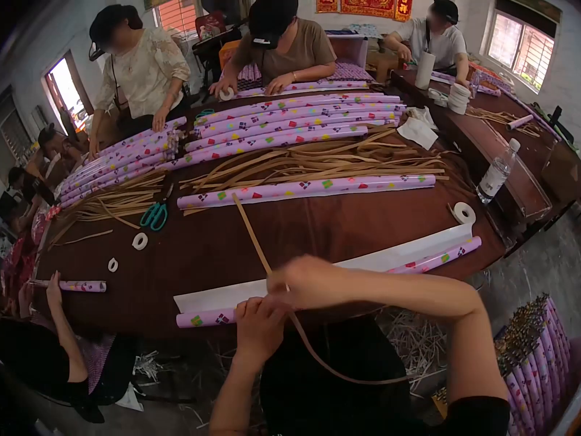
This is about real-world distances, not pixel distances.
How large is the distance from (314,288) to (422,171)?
47.8 cm

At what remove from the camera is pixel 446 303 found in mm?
234

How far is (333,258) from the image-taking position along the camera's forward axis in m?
0.442

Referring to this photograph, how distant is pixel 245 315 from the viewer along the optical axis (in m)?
0.358

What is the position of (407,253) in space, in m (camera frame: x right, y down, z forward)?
(0.244, 0.075, 0.416)

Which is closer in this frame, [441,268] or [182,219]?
[441,268]

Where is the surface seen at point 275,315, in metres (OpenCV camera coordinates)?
(-0.028, 0.165, 0.354)

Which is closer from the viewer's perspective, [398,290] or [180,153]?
[398,290]

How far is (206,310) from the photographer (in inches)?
15.00

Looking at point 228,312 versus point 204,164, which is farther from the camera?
point 204,164

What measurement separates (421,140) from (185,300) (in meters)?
0.820

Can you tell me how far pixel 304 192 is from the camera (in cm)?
53.5

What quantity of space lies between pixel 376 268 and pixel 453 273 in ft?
0.642

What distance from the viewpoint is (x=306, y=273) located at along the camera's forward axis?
0.282 meters

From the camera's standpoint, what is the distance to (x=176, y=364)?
81.7 centimetres

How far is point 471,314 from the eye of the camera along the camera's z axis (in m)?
0.211

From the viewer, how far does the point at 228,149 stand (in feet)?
2.112

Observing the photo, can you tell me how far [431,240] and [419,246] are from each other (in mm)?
38

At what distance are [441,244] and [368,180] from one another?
238mm

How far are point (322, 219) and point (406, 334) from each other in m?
0.919

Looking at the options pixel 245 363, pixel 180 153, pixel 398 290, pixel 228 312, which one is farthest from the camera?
pixel 180 153

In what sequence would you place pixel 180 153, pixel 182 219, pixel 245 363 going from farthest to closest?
pixel 180 153 → pixel 182 219 → pixel 245 363

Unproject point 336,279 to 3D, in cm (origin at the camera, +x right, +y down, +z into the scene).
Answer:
(5.8, 7.9, 27.3)
